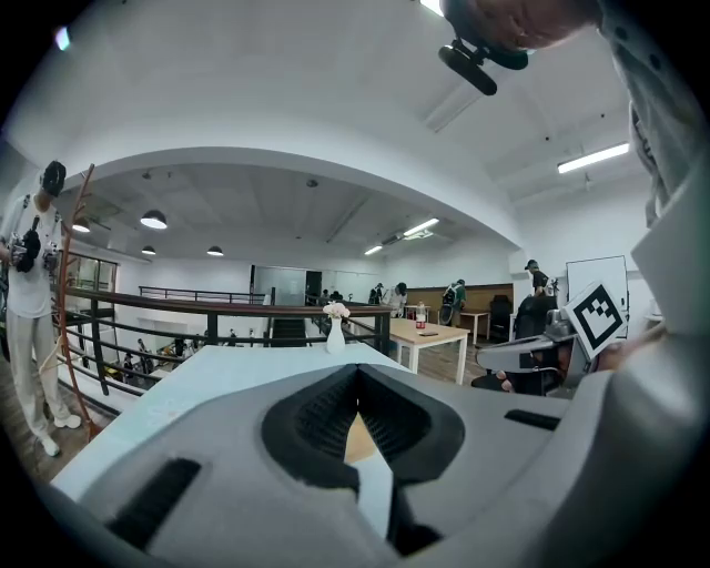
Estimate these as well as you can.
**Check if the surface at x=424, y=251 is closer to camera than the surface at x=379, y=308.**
No

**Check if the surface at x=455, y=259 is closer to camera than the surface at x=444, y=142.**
No

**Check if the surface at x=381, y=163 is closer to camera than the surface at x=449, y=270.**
Yes

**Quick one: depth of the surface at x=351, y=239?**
It's roughly 6.15 meters from the lens.

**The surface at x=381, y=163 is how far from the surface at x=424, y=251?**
My estimate is 5.01 meters.

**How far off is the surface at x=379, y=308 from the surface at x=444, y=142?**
It's about 2.69 meters.

